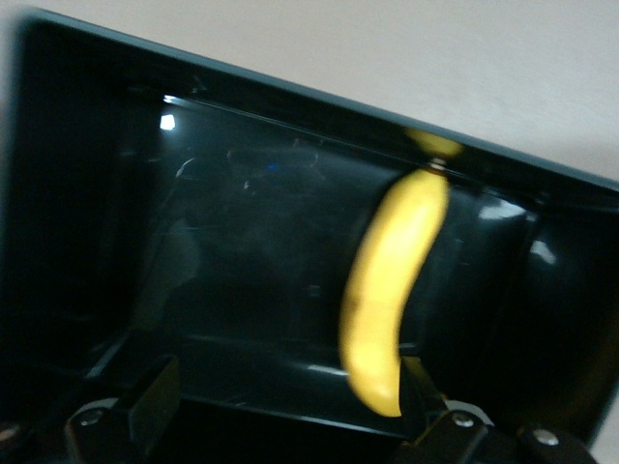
> Of pixel (14, 104) and the banana at (391, 289), which has the smaller depth? Tell me briefly.
pixel (14, 104)
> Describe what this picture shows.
A yellow banana lies in a shiny black bin on a pale surface, with dark gripper fingers visible along the bottom edge.
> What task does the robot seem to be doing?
Picking up or placing a banana in a bin
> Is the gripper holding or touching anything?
Not clearly holding anything; one finger is right by the banana
